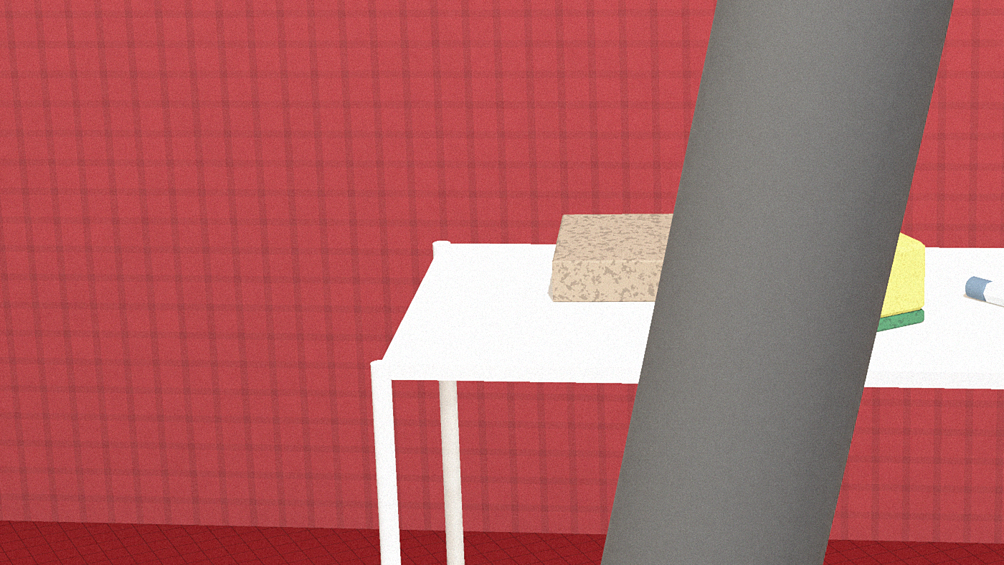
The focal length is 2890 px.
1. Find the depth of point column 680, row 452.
Around 22.9 inches
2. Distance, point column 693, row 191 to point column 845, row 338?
Around 1.6 inches
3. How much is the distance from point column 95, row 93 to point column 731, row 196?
Around 113.2 inches
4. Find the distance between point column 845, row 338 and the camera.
Around 22.6 inches
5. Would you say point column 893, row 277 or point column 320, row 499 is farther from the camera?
Point column 320, row 499
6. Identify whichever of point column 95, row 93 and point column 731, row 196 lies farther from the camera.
Point column 95, row 93
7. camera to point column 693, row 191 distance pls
Around 22.5 inches
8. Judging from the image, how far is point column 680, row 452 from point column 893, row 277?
Around 27.5 inches
